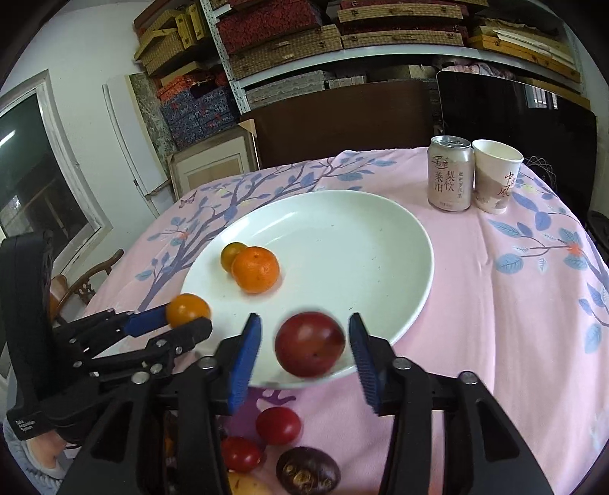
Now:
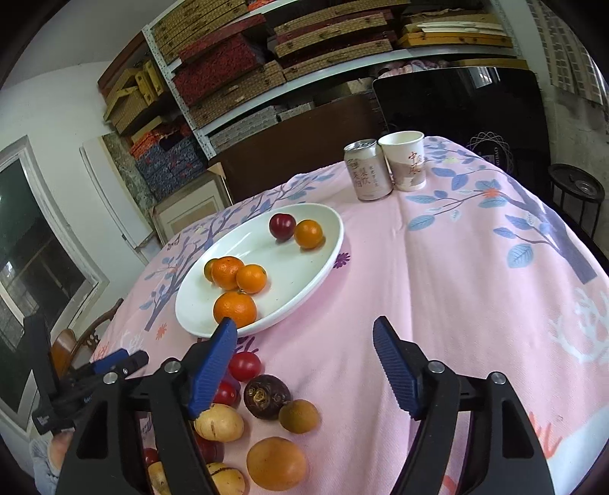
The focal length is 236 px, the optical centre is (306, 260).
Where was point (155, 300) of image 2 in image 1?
[155, 272]
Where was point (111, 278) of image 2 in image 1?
[115, 224]
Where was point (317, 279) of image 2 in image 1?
[406, 329]
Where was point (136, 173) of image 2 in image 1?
[159, 117]
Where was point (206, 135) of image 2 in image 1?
[243, 88]
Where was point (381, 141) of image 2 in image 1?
[474, 146]
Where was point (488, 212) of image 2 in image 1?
[573, 274]
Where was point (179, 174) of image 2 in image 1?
[205, 125]
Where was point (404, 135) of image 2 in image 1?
[498, 148]
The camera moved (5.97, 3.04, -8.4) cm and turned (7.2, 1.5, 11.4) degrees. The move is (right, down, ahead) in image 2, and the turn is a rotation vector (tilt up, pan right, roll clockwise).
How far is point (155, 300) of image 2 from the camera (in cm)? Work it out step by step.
In image 1: (155, 272)
Lens distortion: too large to triangulate
Depth ≈ 40.9 cm
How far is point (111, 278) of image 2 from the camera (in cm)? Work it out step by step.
In image 1: (115, 224)
Lens distortion: too large to triangulate
Depth ≈ 104.5 cm
